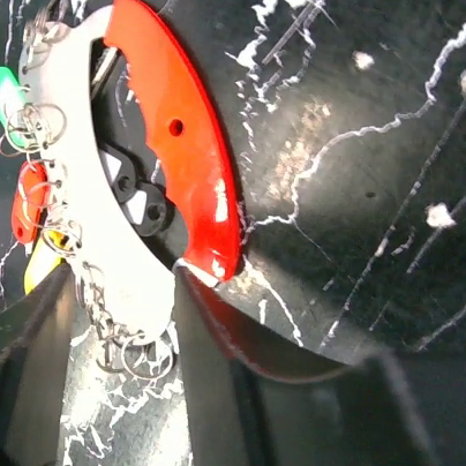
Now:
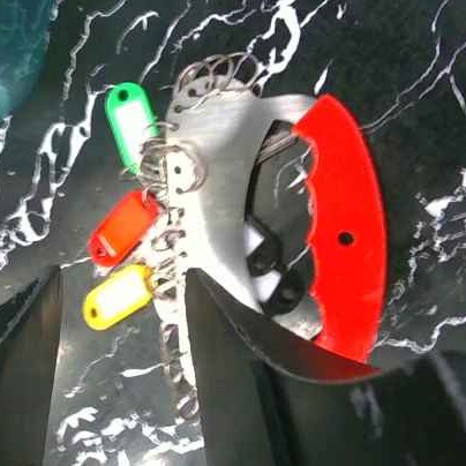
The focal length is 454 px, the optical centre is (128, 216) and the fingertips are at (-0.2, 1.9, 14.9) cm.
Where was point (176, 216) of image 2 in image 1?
[50, 169]
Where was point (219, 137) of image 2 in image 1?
[58, 80]
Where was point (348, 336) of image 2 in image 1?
[212, 228]
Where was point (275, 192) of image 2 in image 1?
[119, 111]
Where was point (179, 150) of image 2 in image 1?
[34, 107]
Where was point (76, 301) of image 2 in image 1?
[19, 283]
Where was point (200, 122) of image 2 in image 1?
[41, 74]
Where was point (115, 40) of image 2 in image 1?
out of view
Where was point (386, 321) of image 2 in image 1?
[248, 200]
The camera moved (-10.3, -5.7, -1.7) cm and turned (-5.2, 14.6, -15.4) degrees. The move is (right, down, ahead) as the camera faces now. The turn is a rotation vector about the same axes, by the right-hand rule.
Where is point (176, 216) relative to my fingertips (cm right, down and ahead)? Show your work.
In image 1: (50, 169)
Lens distortion: small
With the camera's turn undone = (50, 169) rotated by (5.2, -14.6, 15.4) degrees = (-55, 84)
Disparity in x = -55 - 176 = -231 px
Pixels from centre = -55 - 128 = -183 px
Depth = (focal length * move right - pixels from centre * move ahead) / disparity = (454 * (-10.3) - (-183) * (-1.7)) / (-231) = (-4676.2 - 311.1) / (-231) = -4987.3 / (-231) = 21.6 cm
Right of the camera = (x - centre x) * depth / focal length = (176 - 128) * 21.6 / 454 = 2.3 cm
Down from the camera = (y - centre y) * depth / focal length = (216 - 216) * 21.6 / 454 = 0.0 cm
Offset = (right, down, depth) - fingertips = (2.3, 0.0, 21.6) - (-0.2, 1.9, 14.9) = (2.5, -1.9, 6.7) cm
Is that point where the fingertips would close? no
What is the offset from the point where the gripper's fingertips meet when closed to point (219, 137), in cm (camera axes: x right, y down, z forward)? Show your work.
In image 1: (58, 80)
Lens distortion: small
With the camera's turn undone = (58, 80) rotated by (5.2, -14.6, 15.4) degrees = (-21, -9)
Disparity in x = -21 - 219 = -240 px
Pixels from centre = -21 - 128 = -149 px
Depth = (focal length * move right - pixels from centre * move ahead) / disparity = (454 * (-10.3) - (-149) * (-1.7)) / (-240) = (-4676.2 - 253.3) / (-240) = -4929.5 / (-240) = 20.5 cm
Right of the camera = (x - centre x) * depth / focal length = (219 - 128) * 20.5 / 454 = 4.1 cm
Down from the camera = (y - centre y) * depth / focal length = (137 - 216) * 20.5 / 454 = -3.6 cm
Offset = (right, down, depth) - fingertips = (4.1, -3.6, 20.5) - (-0.2, 1.9, 14.9) = (4.3, -5.5, 5.6) cm
Is that point where the fingertips would close? no
